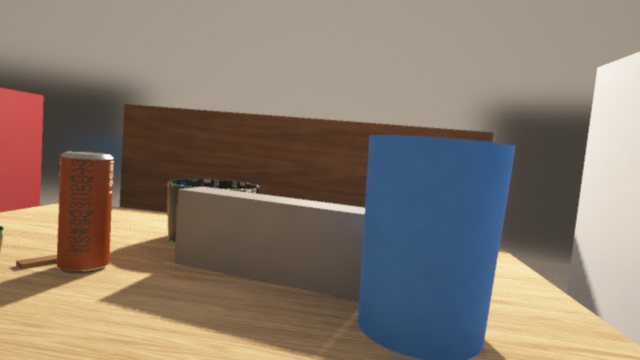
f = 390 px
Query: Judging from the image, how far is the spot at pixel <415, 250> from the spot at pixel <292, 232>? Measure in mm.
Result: 175
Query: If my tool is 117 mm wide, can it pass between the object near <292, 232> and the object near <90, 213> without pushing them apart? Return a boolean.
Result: False
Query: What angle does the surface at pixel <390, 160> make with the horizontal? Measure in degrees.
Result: 88
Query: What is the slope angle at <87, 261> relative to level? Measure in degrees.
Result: 90
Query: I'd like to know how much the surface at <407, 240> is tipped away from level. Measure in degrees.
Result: 88
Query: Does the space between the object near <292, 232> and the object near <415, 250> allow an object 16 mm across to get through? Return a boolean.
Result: False
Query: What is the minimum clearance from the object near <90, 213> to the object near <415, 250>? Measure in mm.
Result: 295
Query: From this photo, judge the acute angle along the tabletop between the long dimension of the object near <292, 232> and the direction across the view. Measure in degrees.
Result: 18
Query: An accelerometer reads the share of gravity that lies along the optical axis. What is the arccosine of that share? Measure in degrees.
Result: 86
